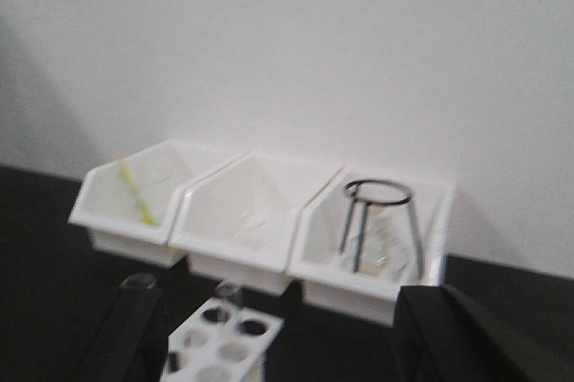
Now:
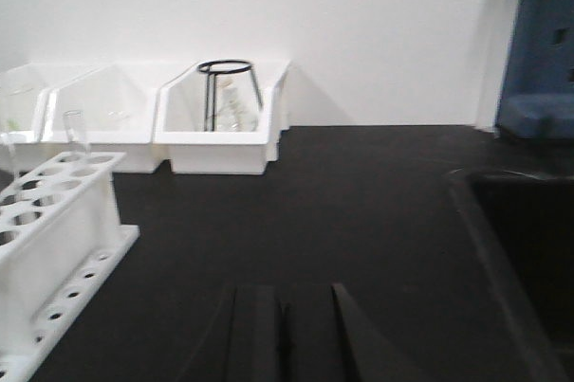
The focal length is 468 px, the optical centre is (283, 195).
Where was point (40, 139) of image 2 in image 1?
[167, 240]
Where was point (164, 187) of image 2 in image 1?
[289, 327]
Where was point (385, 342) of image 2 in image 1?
on the gripper
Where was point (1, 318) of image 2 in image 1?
out of view
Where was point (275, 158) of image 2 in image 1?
hidden
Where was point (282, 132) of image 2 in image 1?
hidden
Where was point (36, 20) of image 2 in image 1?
[186, 100]
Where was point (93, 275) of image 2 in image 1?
out of view
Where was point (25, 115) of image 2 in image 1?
[157, 201]
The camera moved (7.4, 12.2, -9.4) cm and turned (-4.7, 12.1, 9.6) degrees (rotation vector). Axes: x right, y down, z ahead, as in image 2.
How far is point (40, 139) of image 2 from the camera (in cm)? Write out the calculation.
Match in image 1: (167, 240)
Lens distortion: small
Without the rotation = (167, 240) rotated by (4.7, -12.1, -9.6) degrees = (63, 232)
Shift in y = 232 − 139 = 93 px
Pixels from centre = 232 − 195 = 37 px
Depth = (focal length × move down − pixels from centre × move ahead) / shift = (468 × 12.2 − 37 × (-9.4)) / 93 = (5709.6 − (-347.8)) / 93 = 6057.4 / 93 = 65.1 cm
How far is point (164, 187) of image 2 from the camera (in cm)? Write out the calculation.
Match in image 1: (289, 327)
Lens distortion: small
Without the rotation = (289, 327) rotated by (4.7, -12.1, -9.6) degrees = (209, 294)
Shift in y = 294 − 187 = 107 px
Pixels from centre = 294 − 195 = 99 px
Depth = (focal length × move down − pixels from centre × move ahead) / shift = (468 × 12.2 − 99 × (-9.4)) / 107 = (5709.6 − (-930.6)) / 107 = 6640.2 / 107 = 62.1 cm
